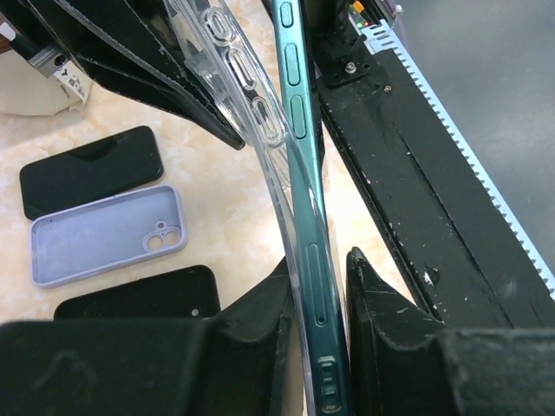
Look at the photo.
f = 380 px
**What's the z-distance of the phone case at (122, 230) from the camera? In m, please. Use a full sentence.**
The z-distance from the camera to the phone case at (122, 230) is 0.388 m.

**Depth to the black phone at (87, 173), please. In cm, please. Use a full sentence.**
Measured from the camera, the black phone at (87, 173) is 40.8 cm away.

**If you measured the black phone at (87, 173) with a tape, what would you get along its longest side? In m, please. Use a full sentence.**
Measured along its longest side, the black phone at (87, 173) is about 0.149 m.

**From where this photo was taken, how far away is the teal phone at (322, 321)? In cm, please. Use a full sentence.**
The z-distance from the camera to the teal phone at (322, 321) is 9.1 cm.

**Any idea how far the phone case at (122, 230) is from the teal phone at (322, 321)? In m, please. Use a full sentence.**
distance from the phone case at (122, 230) to the teal phone at (322, 321) is roughly 0.365 m

